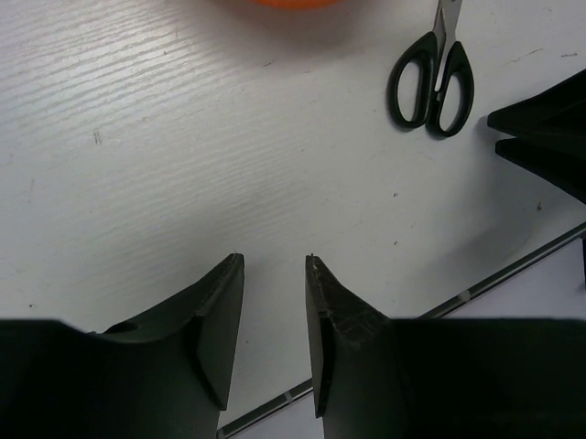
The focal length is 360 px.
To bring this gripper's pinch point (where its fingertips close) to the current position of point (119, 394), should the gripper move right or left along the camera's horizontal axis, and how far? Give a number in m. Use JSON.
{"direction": "left", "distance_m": 0.020}

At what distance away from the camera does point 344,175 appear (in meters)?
0.23

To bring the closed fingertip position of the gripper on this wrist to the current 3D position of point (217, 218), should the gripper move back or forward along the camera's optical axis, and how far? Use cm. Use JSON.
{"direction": "forward", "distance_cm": 6.6}

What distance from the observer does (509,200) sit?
283 millimetres

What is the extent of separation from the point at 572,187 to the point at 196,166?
8.99 inches

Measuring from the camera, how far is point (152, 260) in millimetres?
209

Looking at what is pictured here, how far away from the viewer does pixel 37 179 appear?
0.601 ft

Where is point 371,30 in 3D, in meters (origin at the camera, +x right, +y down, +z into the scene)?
(0.053, -0.119, 0.221)

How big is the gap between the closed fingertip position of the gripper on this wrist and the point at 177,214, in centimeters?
8.5

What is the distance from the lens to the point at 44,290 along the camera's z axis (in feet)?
0.64

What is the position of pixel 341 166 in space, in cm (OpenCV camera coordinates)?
(3.6, -3.6, 23.3)

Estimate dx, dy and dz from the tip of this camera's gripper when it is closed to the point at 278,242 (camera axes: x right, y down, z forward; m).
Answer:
(0.001, -0.004, 0.081)

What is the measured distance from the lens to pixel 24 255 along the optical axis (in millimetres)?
188

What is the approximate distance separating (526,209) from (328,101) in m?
0.20

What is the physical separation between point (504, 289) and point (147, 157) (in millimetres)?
294

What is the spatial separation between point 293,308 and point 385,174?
11.0 cm

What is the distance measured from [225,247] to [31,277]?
0.10 meters

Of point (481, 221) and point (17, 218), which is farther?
point (481, 221)

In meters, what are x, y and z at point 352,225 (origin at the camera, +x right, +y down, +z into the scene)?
(0.045, 0.002, 0.244)

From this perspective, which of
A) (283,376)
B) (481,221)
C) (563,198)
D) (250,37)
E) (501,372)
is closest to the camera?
(501,372)

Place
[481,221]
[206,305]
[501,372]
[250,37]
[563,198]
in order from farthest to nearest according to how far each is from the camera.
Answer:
[563,198] > [481,221] > [250,37] > [206,305] > [501,372]

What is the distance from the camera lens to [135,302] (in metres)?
0.21

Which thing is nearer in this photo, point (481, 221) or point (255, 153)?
point (255, 153)

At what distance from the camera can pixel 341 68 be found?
220 mm

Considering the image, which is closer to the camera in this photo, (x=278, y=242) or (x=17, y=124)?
(x=17, y=124)

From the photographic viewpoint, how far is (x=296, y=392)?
258mm

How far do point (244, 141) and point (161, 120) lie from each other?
0.153 ft
